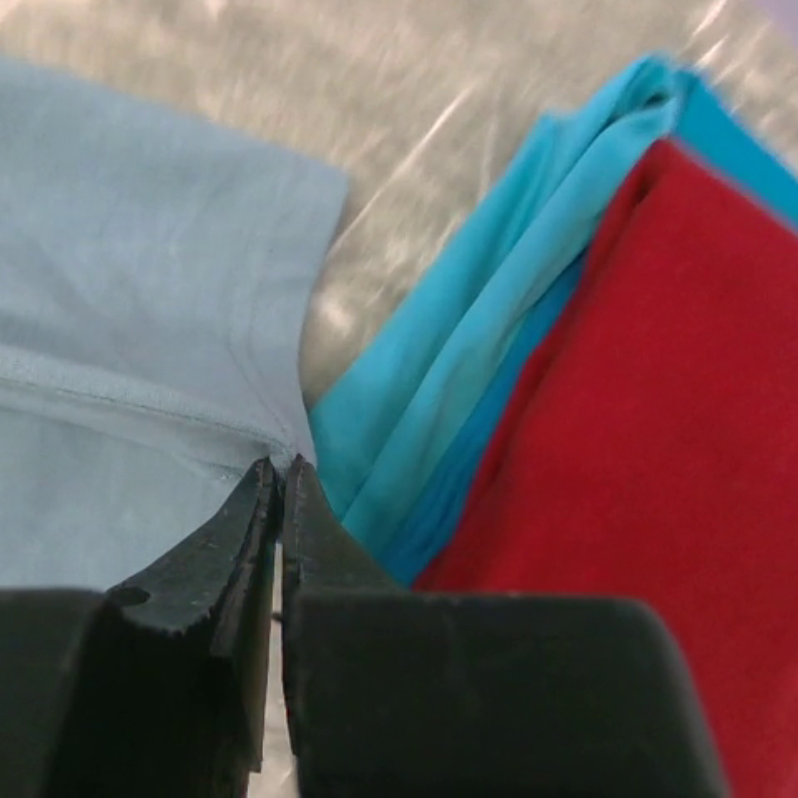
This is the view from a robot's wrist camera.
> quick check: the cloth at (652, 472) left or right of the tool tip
From what I can see, right.
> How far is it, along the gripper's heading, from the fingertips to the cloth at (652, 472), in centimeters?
Approximately 2.2 cm.
